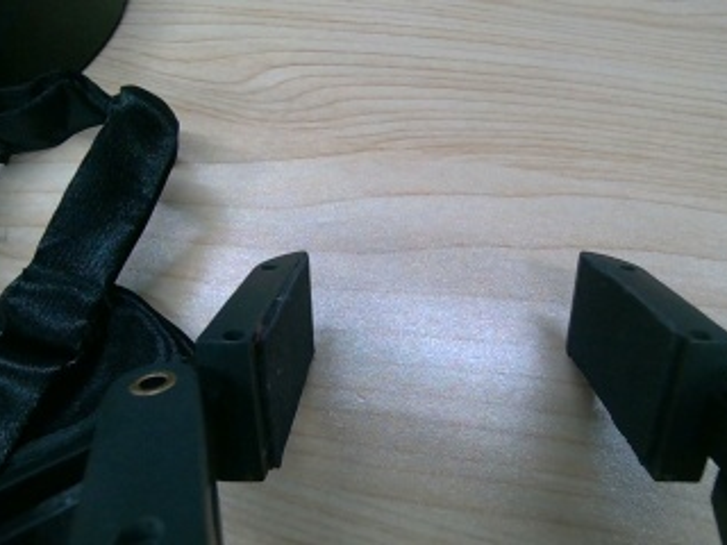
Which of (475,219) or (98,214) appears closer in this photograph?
(98,214)

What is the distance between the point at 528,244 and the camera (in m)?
0.12

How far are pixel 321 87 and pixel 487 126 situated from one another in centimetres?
5.1

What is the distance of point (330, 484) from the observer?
0.10 metres

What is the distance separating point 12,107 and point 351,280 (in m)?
0.10

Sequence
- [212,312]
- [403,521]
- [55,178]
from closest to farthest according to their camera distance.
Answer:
[403,521] → [212,312] → [55,178]

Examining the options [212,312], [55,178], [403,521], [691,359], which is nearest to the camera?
[691,359]

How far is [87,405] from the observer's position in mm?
97

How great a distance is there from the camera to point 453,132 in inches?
5.42

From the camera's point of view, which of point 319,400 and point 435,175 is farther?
point 435,175

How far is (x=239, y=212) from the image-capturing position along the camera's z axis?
0.13m

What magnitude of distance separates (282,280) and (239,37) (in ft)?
0.37

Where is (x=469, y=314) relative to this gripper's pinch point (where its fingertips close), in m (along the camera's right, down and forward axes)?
(0.007, 0.001, -0.001)

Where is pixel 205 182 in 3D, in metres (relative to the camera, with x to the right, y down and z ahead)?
(-0.041, -0.024, 0.133)

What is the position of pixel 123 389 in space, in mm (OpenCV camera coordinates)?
(-30, 15, 65)

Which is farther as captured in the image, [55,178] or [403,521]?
[55,178]

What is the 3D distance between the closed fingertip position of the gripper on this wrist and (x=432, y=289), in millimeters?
6

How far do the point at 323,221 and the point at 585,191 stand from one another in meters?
0.07

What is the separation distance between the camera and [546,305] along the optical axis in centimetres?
11.1

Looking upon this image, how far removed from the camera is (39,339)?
0.315 feet

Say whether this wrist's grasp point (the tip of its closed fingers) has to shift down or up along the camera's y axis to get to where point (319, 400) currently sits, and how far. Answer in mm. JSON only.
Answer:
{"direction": "down", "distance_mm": 18}

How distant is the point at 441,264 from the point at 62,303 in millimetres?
79

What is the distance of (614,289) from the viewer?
0.254 ft

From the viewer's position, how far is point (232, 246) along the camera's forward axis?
4.84 inches

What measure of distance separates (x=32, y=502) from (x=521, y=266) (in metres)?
0.10

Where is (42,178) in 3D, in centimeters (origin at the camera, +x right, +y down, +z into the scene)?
(-8.5, -2.5, 13.8)

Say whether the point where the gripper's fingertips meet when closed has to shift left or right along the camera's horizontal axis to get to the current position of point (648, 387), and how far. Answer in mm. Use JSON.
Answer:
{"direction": "right", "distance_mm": 24}
